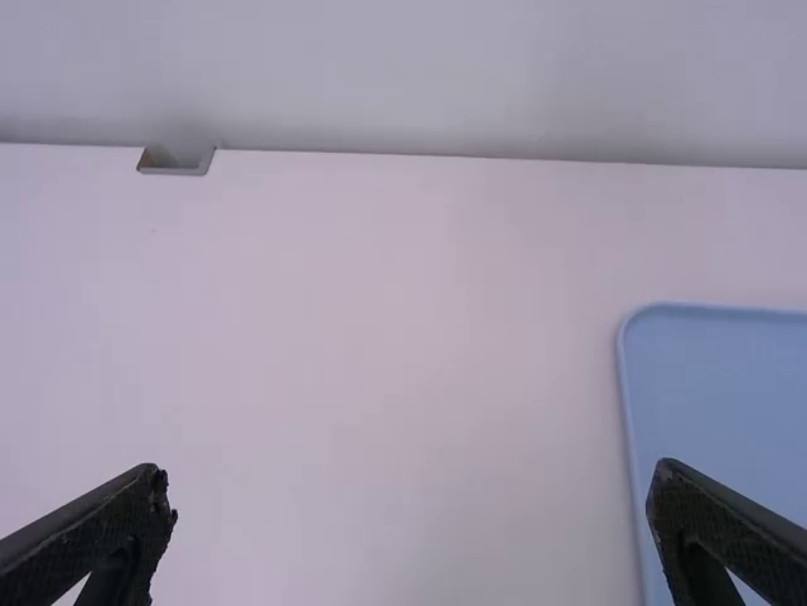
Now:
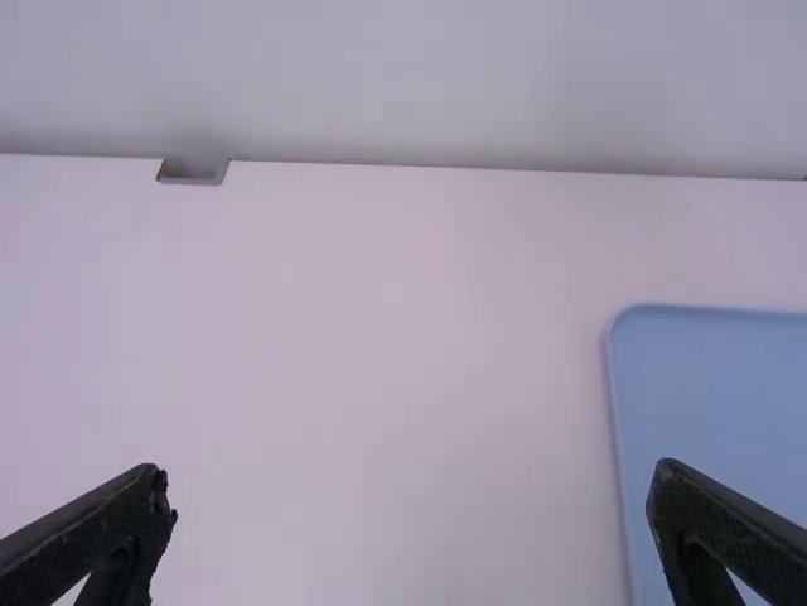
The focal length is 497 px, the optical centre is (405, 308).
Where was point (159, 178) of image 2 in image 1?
[140, 168]
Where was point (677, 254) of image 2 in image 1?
[692, 248]
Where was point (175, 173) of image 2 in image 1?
[158, 162]
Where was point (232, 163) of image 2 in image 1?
[218, 152]
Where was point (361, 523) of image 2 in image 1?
[354, 541]
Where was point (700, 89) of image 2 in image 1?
[720, 69]
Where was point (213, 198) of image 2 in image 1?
[198, 190]
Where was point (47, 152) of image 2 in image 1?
[23, 140]
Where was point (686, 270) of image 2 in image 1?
[702, 266]
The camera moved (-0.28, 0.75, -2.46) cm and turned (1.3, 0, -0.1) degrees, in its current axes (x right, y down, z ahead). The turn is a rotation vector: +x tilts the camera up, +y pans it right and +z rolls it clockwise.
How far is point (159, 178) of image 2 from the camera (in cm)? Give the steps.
In image 1: (140, 168)
Lens distortion: small
Corrected for the turn = (140, 168) rotated by (-1.3, 0, 0.1) degrees = (142, 180)
Parallax in x = 142 − 159 = -17 px
Pixels from centre = 142 − 405 = -263 px
Depth = (focal length × move right − pixels from centre × move ahead) ÷ parallax = (497 × (-0.28) − (-263) × (-2.46)) ÷ (-17) = (-139.16 − 646.98) ÷ (-17) = -786.14 ÷ (-17) = 46.2 cm
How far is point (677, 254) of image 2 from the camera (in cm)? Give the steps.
In image 1: (692, 248)
Lens distortion: small
Corrected for the turn = (692, 248) rotated by (-1.3, 0, 0.1) degrees = (691, 260)
Parallax in x = 691 − 677 = 14 px
Pixels from centre = 691 − 405 = 286 px
Depth = (focal length × move right − pixels from centre × move ahead) ÷ parallax = (497 × (-0.28) − 286 × (-2.46)) ÷ 14 = (-139.16 − (-703.56)) ÷ 14 = 564.4 ÷ 14 = 40.3 cm
